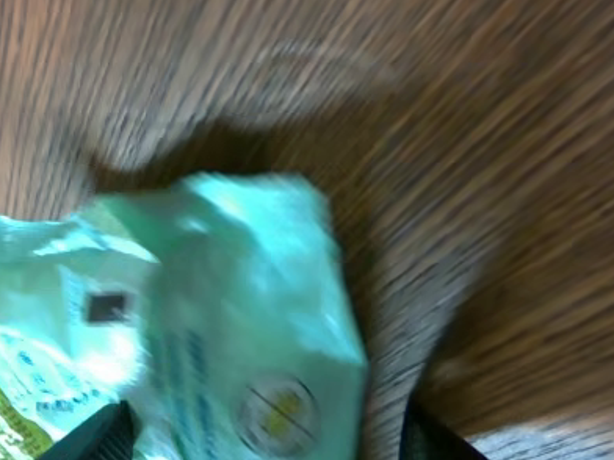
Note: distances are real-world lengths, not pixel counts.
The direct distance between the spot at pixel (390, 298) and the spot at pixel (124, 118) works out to 5.9cm.
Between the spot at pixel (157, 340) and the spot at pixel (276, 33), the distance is 5.3cm.
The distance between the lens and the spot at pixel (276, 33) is 7.5cm.
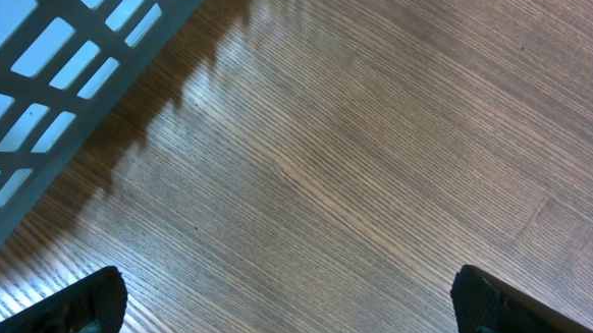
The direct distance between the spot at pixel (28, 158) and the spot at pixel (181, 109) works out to 9.0cm.
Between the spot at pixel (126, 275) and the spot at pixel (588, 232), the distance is 31.0cm.
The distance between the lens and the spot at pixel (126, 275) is 21.5cm.
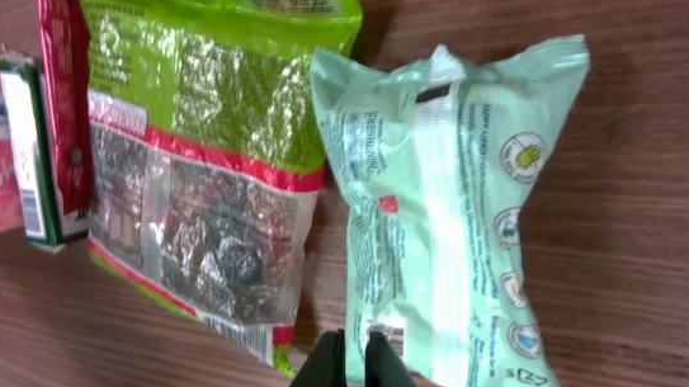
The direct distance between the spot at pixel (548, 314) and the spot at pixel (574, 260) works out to 2.2cm.
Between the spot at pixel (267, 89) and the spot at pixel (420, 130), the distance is 6.5cm.
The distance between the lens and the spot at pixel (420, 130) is 11.6cm.
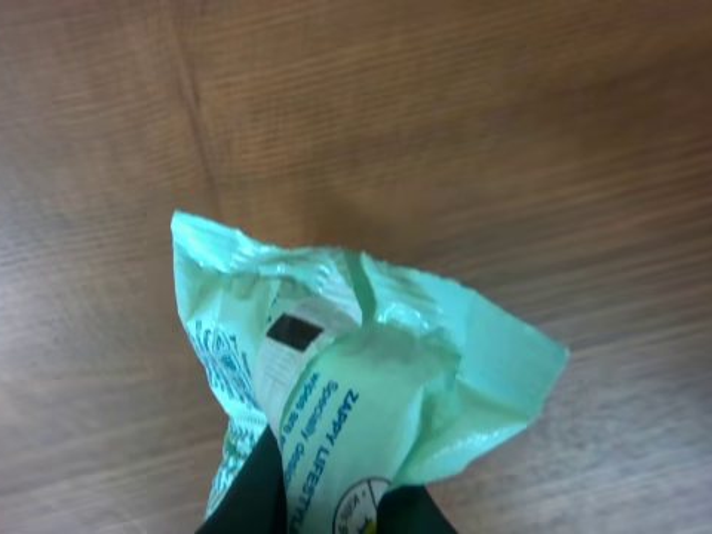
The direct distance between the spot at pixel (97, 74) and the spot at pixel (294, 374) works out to 11.0cm.
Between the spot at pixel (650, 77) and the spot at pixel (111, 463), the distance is 20.9cm.
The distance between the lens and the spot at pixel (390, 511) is 6.0cm.
